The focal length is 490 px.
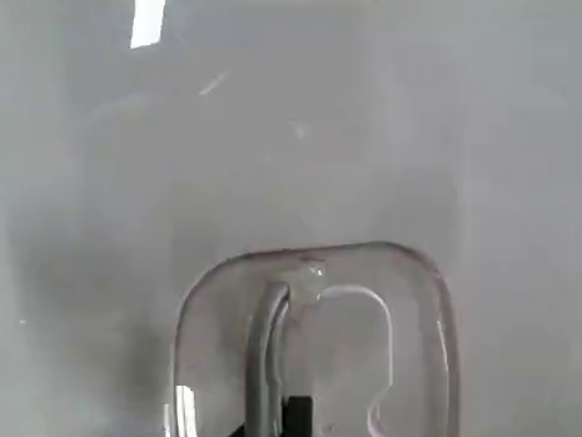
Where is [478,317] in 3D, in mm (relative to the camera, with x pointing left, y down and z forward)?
(-66, 35, 165)

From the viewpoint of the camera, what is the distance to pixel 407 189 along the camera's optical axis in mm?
152

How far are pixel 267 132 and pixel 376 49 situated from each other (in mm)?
40

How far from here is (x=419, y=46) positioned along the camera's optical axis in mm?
148

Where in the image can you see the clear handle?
(272, 357)

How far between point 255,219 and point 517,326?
0.339 feet

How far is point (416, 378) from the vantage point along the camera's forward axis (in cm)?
16.4

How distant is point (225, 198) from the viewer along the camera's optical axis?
0.14 metres

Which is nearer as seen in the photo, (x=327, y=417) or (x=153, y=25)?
(x=153, y=25)

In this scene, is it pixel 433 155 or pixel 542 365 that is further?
pixel 542 365

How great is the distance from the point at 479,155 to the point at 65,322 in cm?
13.7

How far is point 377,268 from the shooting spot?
15.5cm

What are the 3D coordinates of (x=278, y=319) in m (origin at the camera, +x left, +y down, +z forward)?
(0.004, 0.032, 0.149)

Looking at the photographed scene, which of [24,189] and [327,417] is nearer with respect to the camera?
[24,189]

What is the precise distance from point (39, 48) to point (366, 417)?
5.87 inches

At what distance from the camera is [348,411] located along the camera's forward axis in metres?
0.16

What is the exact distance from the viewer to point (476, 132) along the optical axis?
0.16m

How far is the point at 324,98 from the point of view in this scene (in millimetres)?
143
